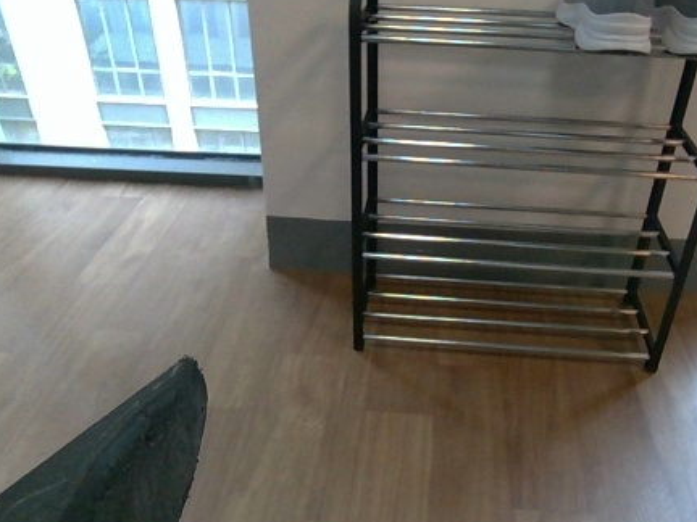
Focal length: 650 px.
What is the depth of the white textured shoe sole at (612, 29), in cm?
77.2
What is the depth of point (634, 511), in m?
0.782
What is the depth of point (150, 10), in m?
1.498
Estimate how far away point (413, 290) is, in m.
1.133
